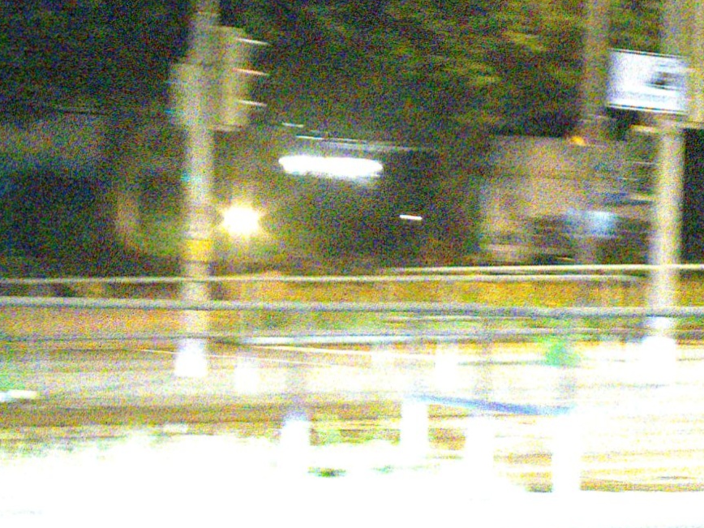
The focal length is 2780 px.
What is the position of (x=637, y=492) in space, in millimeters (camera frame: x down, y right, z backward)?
(1098, 1380, -13386)

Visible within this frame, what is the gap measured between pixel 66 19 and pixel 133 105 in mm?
2759

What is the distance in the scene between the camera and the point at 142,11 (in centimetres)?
4450

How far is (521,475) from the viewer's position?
1503cm

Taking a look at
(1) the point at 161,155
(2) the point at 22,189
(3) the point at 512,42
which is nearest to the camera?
(3) the point at 512,42

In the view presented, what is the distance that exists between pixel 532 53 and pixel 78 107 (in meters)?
11.3

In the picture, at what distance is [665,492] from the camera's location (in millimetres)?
13471

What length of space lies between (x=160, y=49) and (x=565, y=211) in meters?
7.78

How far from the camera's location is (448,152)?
5734 cm

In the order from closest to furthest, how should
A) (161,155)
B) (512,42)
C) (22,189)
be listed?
(512,42) < (161,155) < (22,189)

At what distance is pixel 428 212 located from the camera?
183 ft

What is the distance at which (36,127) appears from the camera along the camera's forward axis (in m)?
52.6

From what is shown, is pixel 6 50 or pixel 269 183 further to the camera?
pixel 269 183

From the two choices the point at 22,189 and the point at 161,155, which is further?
the point at 22,189

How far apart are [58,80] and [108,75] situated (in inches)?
155

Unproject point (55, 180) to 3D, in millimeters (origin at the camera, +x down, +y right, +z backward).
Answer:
(-1521, -5430, -51146)

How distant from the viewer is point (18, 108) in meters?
47.5

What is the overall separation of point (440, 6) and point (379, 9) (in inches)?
121

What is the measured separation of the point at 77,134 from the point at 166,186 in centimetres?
241

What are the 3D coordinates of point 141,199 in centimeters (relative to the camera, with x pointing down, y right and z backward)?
(-114, -375, -4958)

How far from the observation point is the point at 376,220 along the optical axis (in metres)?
53.8

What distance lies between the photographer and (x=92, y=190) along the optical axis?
50.9 metres

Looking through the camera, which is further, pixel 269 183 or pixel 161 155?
pixel 269 183
